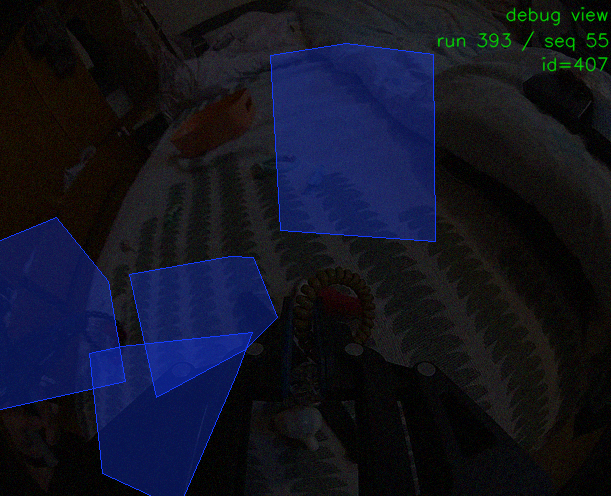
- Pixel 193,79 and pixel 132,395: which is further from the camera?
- Pixel 193,79.
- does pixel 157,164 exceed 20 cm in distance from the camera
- Yes.
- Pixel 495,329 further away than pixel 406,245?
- No.
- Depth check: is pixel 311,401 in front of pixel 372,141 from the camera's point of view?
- Yes.
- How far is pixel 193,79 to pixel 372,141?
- Approx. 83.1 cm.
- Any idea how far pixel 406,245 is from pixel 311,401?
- Approx. 15.8 cm.
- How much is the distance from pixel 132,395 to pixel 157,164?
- Approx. 54.4 cm.
